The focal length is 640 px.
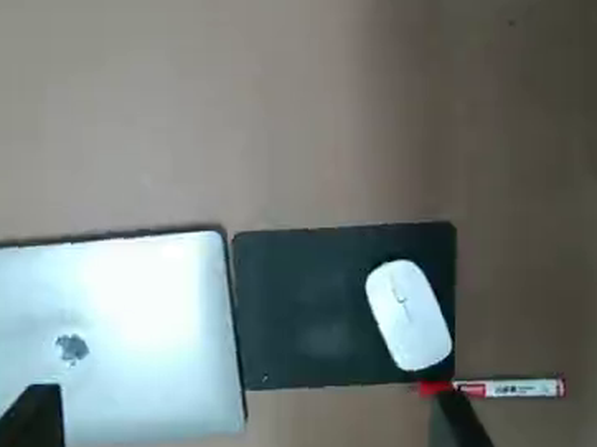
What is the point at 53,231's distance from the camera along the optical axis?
587mm

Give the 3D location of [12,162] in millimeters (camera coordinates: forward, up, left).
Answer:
(568, 55, 258)

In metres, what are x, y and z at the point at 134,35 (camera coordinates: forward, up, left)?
(0.539, 0.162, 0.141)

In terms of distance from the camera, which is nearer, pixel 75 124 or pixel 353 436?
pixel 75 124

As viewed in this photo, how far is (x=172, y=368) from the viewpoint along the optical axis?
2.041ft

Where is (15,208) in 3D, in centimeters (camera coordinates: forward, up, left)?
(58.0, 1.4, 26.0)

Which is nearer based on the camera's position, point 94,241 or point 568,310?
point 94,241

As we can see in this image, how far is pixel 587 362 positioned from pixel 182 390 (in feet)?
1.306

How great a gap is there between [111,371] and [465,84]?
426 millimetres

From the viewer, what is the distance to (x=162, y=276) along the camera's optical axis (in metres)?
0.594

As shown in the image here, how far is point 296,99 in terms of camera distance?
560 millimetres

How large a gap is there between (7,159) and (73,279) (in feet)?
0.409

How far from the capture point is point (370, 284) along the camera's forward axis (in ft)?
1.948

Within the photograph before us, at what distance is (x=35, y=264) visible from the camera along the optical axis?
58.8 centimetres

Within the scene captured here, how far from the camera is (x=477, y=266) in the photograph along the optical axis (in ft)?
1.995

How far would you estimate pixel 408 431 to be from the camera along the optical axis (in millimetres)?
656

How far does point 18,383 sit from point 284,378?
0.258 meters

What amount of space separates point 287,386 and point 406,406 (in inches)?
4.74

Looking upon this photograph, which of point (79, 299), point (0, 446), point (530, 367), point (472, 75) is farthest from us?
point (530, 367)

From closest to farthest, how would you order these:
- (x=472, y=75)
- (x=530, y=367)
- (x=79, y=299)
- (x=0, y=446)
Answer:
1. (x=0, y=446)
2. (x=472, y=75)
3. (x=79, y=299)
4. (x=530, y=367)

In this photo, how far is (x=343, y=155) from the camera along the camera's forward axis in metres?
0.575

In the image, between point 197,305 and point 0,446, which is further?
point 197,305

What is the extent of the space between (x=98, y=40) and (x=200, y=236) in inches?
7.64
